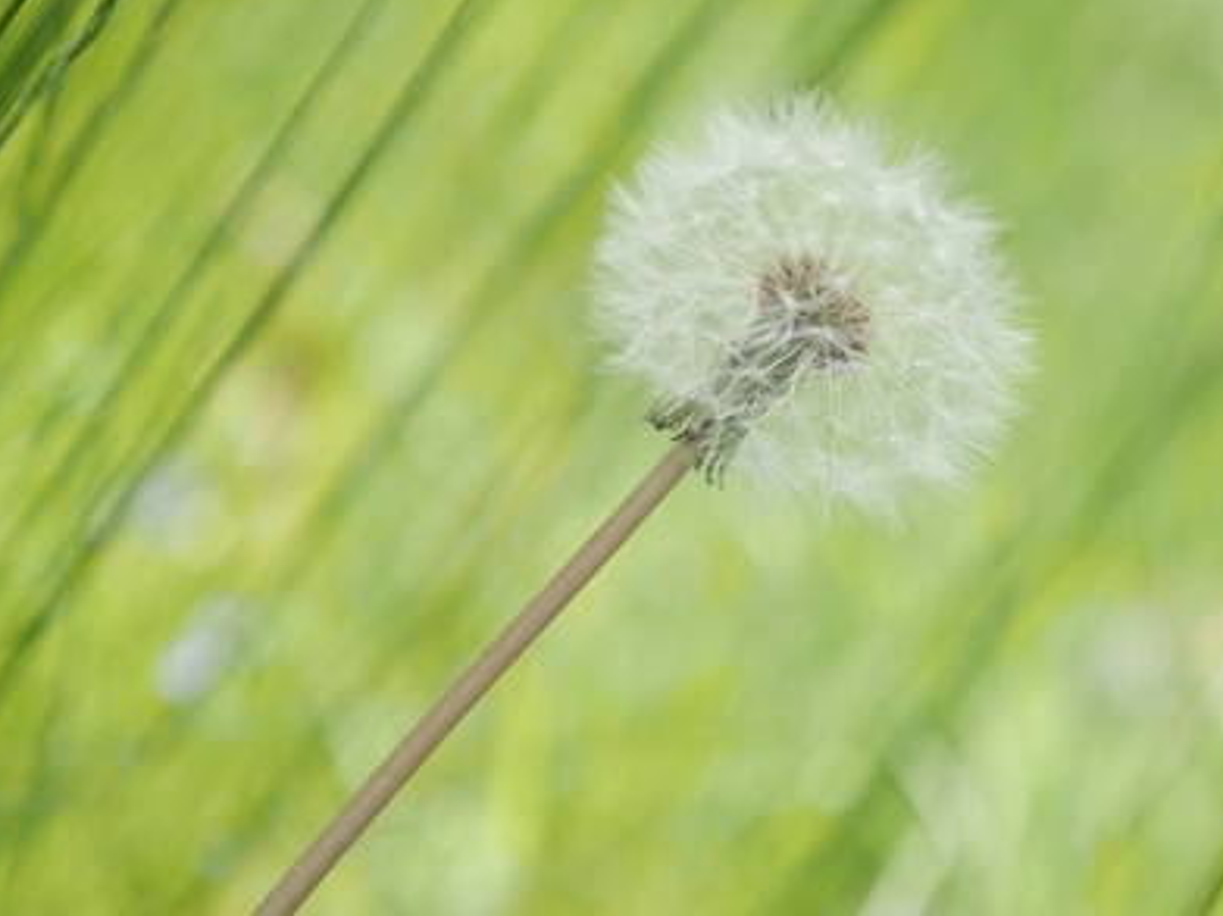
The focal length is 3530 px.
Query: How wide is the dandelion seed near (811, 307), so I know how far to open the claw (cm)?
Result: Probably around 4.3 cm.
